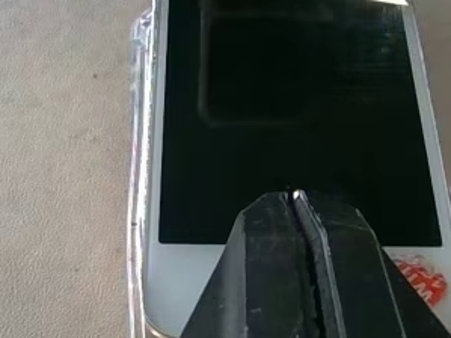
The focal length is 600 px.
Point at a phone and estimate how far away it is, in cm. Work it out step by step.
Location: (288, 85)
Edges: (152, 94), (426, 82)
Apparent size = sqrt((426 - 152)**2 + (94 - 82)**2) = 274 px
Real size ~ 5.7 cm
Distance = focal length * real size / apparent size = 600 * 5.7 / 274 = 12.5 cm
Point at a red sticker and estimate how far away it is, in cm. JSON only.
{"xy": [429, 282], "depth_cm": 10.4}
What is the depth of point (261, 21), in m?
0.13
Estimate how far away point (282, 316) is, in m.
0.06
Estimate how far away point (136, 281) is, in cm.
11.0
